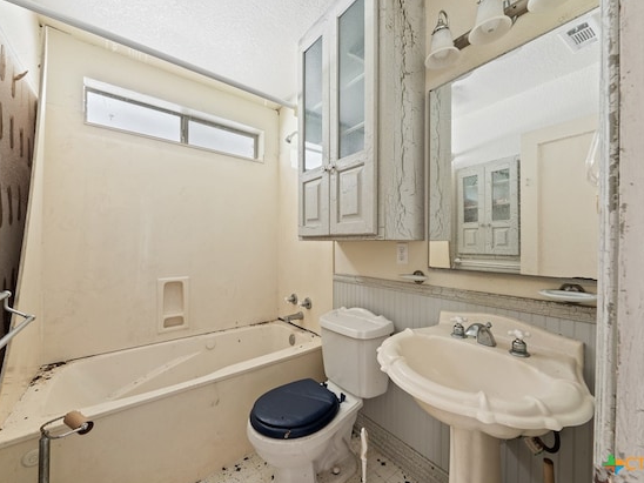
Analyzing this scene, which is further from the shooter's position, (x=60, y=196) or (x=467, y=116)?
(x=60, y=196)

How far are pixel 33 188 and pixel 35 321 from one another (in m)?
0.75

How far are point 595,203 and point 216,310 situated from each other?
2350mm

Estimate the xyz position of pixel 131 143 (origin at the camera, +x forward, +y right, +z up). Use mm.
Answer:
(1994, -1306, 670)

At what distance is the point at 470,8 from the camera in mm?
1247

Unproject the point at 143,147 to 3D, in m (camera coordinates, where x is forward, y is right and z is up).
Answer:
(2.04, -1.25, 0.66)

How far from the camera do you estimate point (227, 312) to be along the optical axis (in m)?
2.39

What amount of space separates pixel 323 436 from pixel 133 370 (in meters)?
1.46

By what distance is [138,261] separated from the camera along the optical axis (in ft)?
6.67

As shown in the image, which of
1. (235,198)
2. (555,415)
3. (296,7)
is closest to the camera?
(555,415)

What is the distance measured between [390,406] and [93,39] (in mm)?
2878

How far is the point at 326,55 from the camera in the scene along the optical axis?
5.23 ft

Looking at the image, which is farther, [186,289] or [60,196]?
[186,289]

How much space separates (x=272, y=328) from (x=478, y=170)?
1977 mm

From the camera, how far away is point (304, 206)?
1.78m

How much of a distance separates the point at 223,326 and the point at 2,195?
1515 mm

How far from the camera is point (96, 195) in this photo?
1889 millimetres

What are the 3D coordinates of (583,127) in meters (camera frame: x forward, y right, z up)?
(0.95, 0.89, 0.39)

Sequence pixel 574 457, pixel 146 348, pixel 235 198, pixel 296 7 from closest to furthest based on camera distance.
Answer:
pixel 574 457
pixel 296 7
pixel 146 348
pixel 235 198

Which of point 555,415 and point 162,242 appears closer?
point 555,415

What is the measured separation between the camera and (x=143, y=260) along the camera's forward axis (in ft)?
6.73

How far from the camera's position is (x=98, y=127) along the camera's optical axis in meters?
1.89

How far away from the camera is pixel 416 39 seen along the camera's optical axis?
4.62 feet
